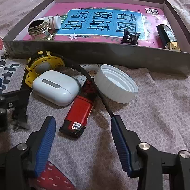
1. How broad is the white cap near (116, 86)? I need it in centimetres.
about 4.7 cm
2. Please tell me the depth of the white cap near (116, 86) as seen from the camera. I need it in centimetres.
about 14.1 cm
